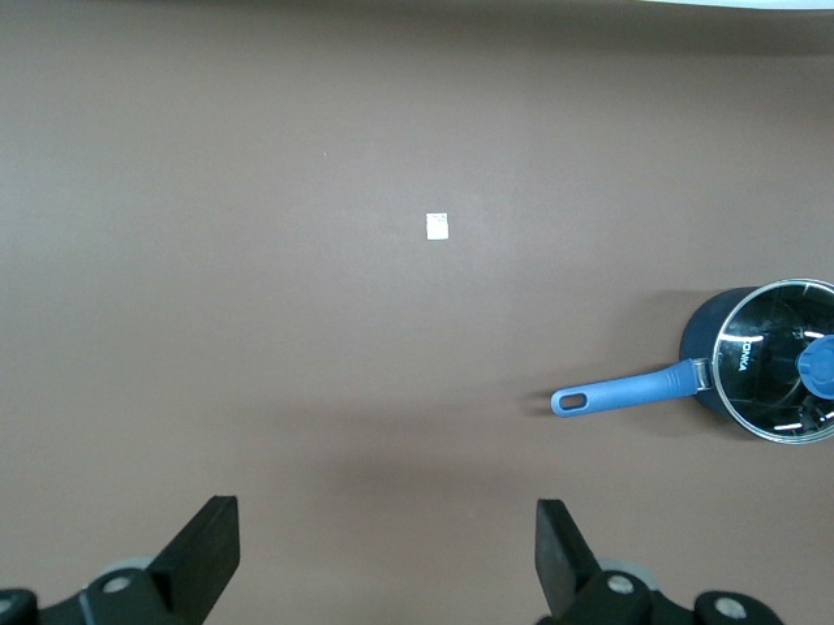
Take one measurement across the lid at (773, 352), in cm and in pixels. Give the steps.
Physical span ≈ 16.3 cm
Edges: (773, 284), (773, 439)
Apparent span = 439 - 284 = 155 px
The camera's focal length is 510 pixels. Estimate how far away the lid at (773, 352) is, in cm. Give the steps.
Distance from the camera = focal length * physical span / apparent span = 510 * 16.3 / 155 = 53.6 cm
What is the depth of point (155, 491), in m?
0.622
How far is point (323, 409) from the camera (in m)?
0.613
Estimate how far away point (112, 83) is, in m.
0.604
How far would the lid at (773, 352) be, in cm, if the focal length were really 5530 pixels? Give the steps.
Distance from the camera = focal length * physical span / apparent span = 5530 * 16.3 / 155 = 581.5 cm
